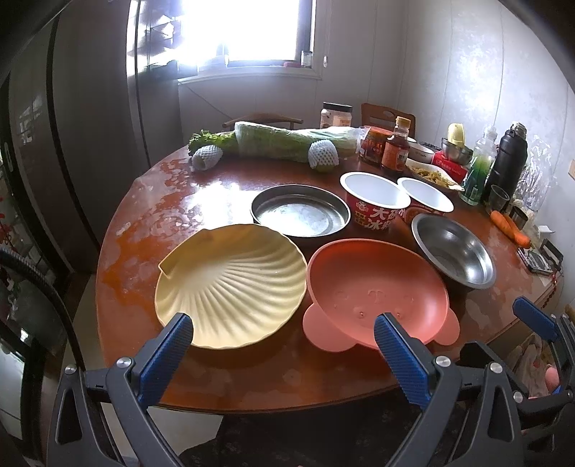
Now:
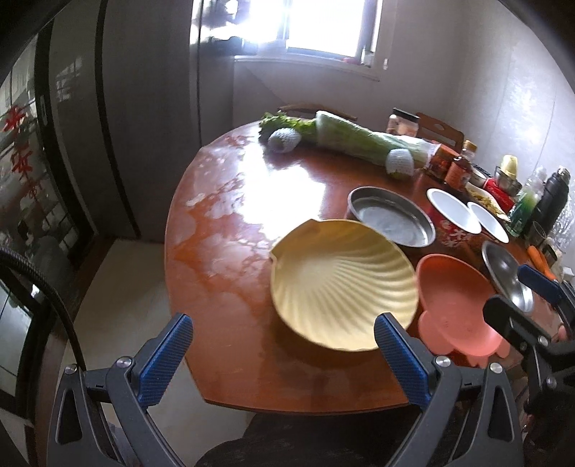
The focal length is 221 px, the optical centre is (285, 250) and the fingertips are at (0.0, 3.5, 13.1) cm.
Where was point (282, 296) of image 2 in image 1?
[169, 304]
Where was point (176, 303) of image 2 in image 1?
[100, 318]
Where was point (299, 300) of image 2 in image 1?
[188, 307]
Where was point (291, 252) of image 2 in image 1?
[184, 262]
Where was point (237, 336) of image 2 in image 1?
[139, 340]
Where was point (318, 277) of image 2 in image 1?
[208, 283]
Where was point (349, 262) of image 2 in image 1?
[241, 264]
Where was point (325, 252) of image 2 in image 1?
[219, 257]
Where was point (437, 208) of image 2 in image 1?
[349, 191]
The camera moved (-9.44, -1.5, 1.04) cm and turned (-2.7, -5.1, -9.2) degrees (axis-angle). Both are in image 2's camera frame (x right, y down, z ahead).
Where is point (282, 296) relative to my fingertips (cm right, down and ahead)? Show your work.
Match in image 1: (169, 304)
Lens distortion: too large to triangulate
Estimated depth ≈ 18.1 cm
Right of the camera = (x − centre x) × depth / focal length = (282 − 285) × 18.1 / 221 = -0.2 cm
Down from the camera = (y − centre y) × depth / focal length = (296 − 250) × 18.1 / 221 = 3.8 cm
From the fingertips = (right, down, depth) − fingertips = (-0.2, 3.8, 18.1) − (0.0, 3.5, 13.1) = (-0.2, 0.3, 5.0) cm
Would the fingertips close on that exact spot? no
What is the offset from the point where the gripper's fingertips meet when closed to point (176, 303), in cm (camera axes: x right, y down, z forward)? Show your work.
Match in image 1: (100, 318)
Lens distortion: too large to triangulate
Estimated depth ≈ 17.9 cm
Right of the camera ≈ -9.9 cm
Down from the camera ≈ 4.8 cm
From the fingertips = (right, down, depth) − fingertips = (-9.9, 4.8, 17.9) − (0.0, 3.5, 13.1) = (-9.9, 1.3, 4.8) cm
Would the fingertips close on that exact spot? no
